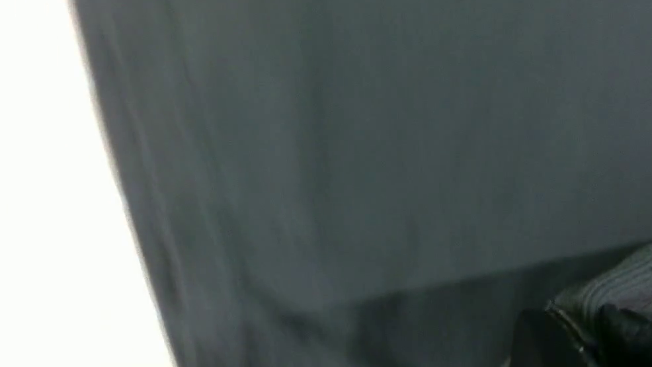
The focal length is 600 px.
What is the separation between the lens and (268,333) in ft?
0.834

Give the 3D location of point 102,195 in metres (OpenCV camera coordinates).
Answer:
(-0.076, 0.004, 0.207)

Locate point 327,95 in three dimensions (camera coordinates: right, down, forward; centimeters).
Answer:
(0.1, -3.5, 23.6)

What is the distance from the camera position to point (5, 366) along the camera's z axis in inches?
8.09

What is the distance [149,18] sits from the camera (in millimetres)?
206

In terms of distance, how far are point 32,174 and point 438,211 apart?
156 mm

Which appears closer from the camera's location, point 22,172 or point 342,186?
point 22,172

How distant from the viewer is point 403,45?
0.780 ft

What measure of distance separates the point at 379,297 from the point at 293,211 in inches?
2.12

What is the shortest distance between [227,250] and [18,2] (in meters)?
0.113

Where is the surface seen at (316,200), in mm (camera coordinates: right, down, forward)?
(-4, 7, 248)

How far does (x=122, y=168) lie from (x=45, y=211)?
0.094 ft

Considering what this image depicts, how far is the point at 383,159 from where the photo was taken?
0.249 m

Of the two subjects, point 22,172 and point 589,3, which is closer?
point 22,172

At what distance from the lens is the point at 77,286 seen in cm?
20.8

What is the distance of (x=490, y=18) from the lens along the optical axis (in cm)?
24.4

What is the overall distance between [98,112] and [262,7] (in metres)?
0.066

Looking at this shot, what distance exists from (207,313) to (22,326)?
0.067 meters

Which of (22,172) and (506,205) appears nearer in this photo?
(22,172)

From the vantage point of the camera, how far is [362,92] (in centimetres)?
23.9

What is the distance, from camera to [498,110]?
0.828 feet
